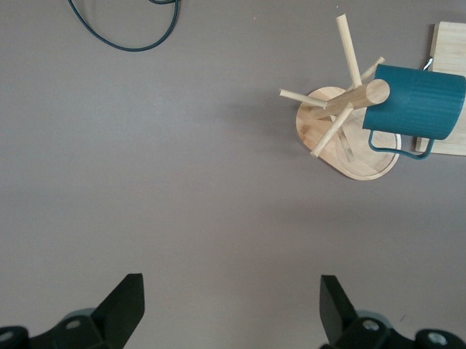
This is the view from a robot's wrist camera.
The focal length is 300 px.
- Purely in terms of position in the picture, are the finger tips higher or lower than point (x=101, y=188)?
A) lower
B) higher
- A) lower
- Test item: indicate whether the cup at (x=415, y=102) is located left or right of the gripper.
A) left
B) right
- B) right
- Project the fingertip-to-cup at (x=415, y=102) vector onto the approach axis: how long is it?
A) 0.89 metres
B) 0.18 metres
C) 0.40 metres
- B) 0.18 metres
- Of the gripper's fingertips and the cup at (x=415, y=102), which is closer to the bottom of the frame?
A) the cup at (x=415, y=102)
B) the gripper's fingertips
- B) the gripper's fingertips
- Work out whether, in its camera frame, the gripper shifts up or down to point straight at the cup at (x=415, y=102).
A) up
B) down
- A) up
